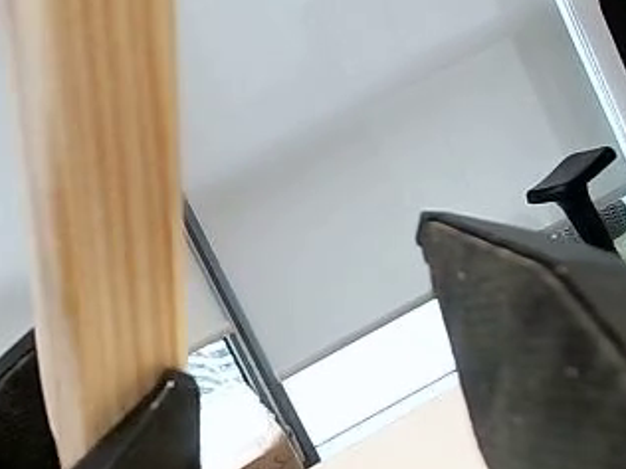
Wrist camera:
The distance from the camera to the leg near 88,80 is 7 centimeters.
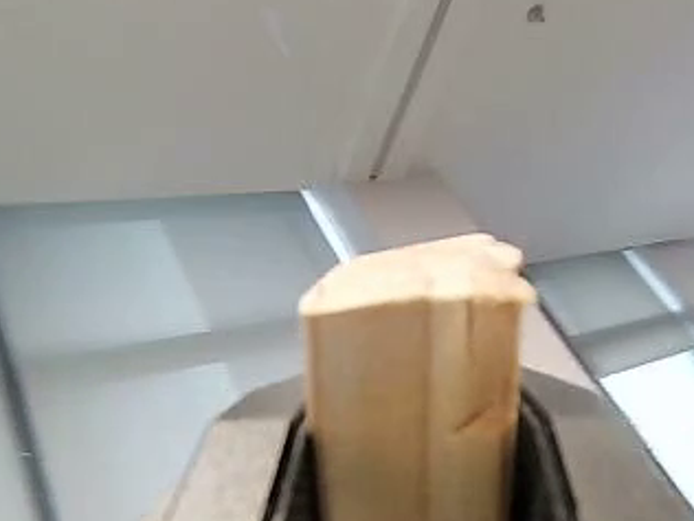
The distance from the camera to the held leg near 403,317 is 7 centimeters.
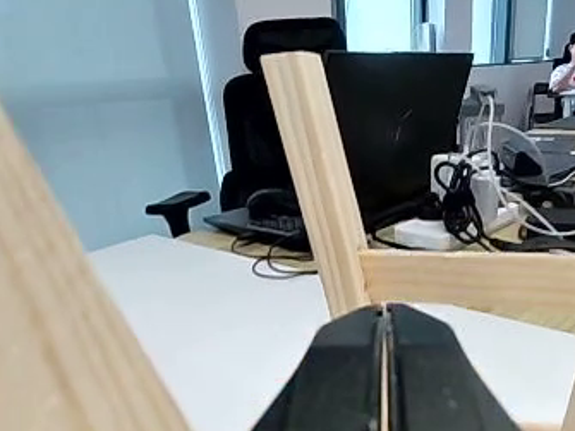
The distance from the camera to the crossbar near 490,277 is 22 centimeters.
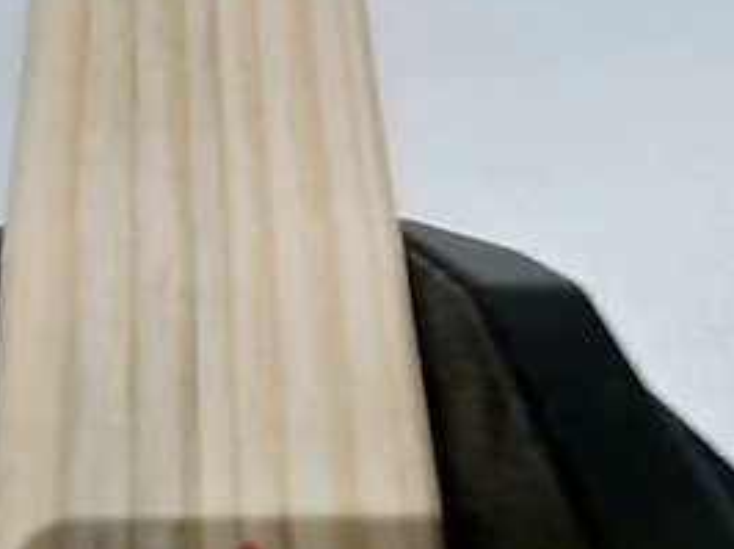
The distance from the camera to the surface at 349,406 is 8 centimeters.
